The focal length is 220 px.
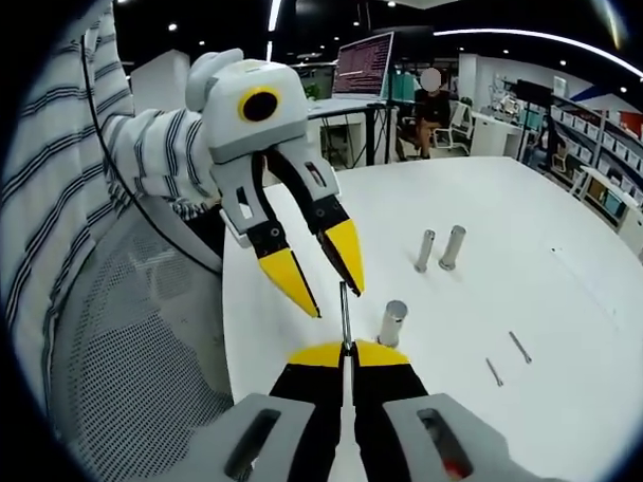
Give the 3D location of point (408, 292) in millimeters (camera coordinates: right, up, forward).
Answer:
(109, -65, 261)

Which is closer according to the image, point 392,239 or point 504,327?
point 504,327

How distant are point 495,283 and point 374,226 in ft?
0.722

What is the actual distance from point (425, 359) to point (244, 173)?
237 millimetres

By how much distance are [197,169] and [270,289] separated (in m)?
0.175

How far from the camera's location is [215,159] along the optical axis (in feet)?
0.466

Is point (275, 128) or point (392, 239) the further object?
point (392, 239)

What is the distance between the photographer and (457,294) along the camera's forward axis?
0.246 meters

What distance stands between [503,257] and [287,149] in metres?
0.362

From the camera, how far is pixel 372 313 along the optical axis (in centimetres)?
24.5

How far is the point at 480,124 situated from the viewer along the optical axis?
2.364 m

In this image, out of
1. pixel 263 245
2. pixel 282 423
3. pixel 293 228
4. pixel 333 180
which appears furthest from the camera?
pixel 293 228

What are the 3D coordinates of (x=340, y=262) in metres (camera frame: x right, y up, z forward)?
(0.012, -0.014, 0.140)

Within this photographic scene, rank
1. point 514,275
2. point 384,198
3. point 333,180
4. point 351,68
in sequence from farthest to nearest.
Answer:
point 351,68
point 384,198
point 514,275
point 333,180

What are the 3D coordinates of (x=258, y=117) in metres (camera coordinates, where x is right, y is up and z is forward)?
(-0.042, 0.079, 0.125)

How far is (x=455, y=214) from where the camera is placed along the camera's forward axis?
0.386 metres

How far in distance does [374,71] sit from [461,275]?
621 millimetres

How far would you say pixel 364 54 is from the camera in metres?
0.546

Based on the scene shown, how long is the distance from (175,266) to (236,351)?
0.442 ft

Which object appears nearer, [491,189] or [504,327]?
[504,327]

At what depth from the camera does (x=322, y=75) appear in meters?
4.364

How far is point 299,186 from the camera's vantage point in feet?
0.522

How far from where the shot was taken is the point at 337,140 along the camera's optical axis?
234.7 centimetres
